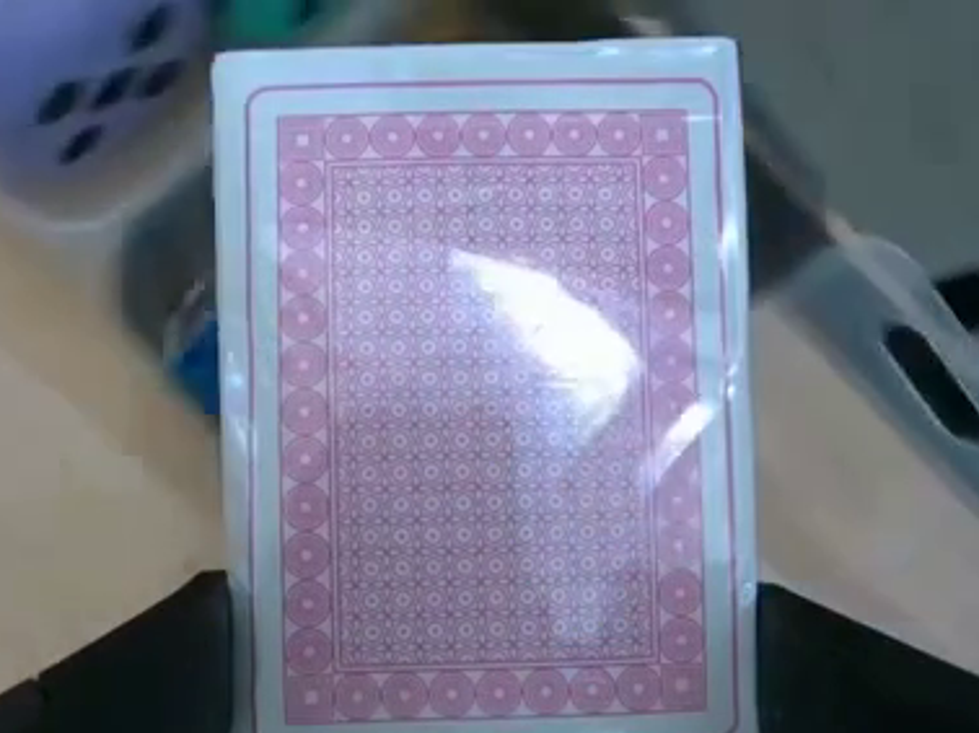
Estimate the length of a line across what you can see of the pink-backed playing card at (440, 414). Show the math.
Real size ~ 6.4 cm
Edge pixels: (221, 419), (749, 408)
Size in pixels = sqrt((749 - 221)**2 + (419 - 408)**2) = 528 px
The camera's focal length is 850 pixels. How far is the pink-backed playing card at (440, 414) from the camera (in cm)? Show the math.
Depth = focal length * real size / size in pixels = 850 * 6.4 / 528 = 10.3 cm
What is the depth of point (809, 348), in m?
0.36
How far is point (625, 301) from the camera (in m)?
0.10
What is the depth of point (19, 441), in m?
0.28
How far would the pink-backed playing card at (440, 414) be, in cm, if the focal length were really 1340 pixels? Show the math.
Depth = focal length * real size / size in pixels = 1340 * 6.4 / 528 = 16.2 cm
